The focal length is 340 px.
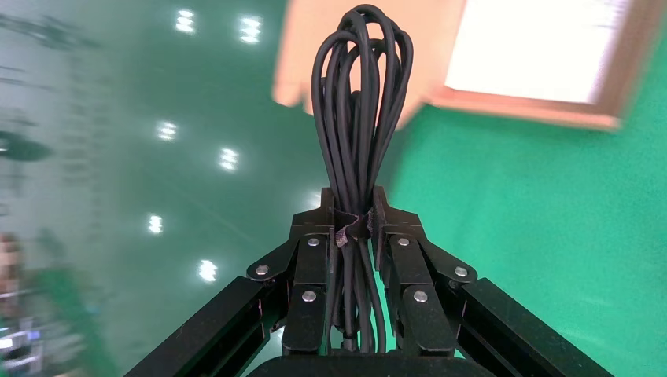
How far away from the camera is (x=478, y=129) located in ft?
1.236

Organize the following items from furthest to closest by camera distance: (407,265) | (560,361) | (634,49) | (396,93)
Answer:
1. (634,49)
2. (396,93)
3. (407,265)
4. (560,361)

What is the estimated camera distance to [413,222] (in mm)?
140

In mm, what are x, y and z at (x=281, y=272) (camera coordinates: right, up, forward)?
(-17, -25, 109)

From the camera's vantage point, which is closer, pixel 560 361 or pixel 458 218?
pixel 560 361

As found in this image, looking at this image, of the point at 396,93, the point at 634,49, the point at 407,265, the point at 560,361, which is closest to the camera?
the point at 560,361

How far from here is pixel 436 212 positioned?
1.349ft

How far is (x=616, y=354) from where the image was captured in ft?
1.084

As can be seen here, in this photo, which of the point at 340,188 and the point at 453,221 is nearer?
the point at 340,188

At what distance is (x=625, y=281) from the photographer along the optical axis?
12.70 inches

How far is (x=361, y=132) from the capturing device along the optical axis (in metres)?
0.148

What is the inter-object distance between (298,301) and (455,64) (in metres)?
0.365

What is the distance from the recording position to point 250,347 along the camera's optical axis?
99 mm

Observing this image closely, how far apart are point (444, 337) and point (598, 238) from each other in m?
0.340

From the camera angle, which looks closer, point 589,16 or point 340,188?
point 340,188

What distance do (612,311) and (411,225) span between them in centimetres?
32.3

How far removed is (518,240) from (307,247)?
0.326 meters

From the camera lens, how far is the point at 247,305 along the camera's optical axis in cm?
9.6

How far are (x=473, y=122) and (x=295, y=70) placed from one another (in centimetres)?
23.3

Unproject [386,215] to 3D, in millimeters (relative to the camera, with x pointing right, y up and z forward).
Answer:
(22, -10, 144)

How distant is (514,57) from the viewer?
34.9 centimetres

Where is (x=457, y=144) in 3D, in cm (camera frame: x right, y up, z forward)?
(14.0, 5.5, 39.0)

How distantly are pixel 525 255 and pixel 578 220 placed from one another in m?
0.062
